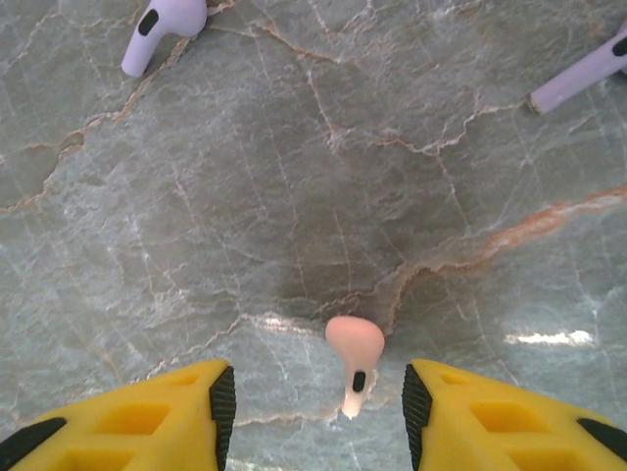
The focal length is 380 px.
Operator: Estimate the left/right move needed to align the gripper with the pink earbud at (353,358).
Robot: right: 9 millimeters
